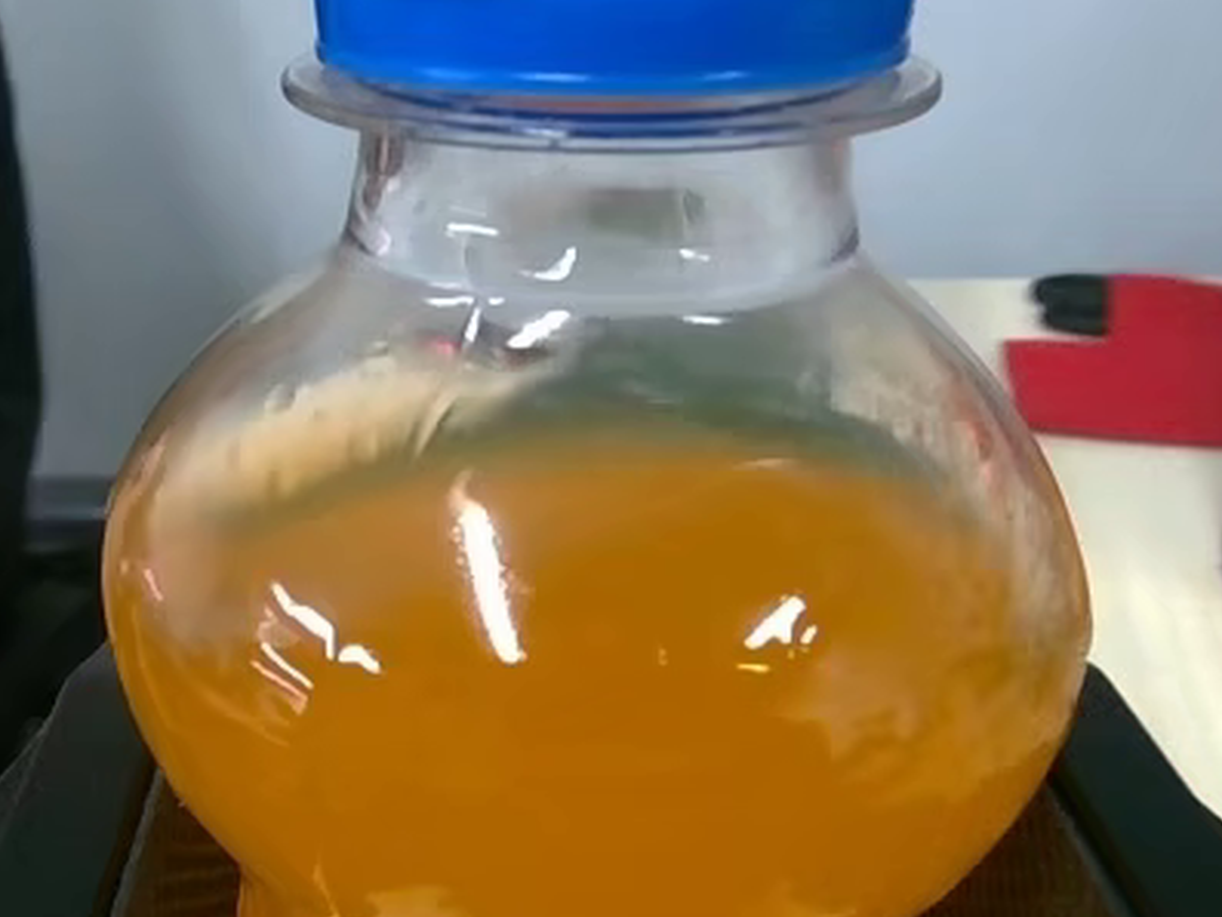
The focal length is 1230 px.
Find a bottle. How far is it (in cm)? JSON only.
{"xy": [694, 727], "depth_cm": 5.9}
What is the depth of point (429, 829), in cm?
6.1
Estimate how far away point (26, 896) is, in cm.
6.3
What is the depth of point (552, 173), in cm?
6.0
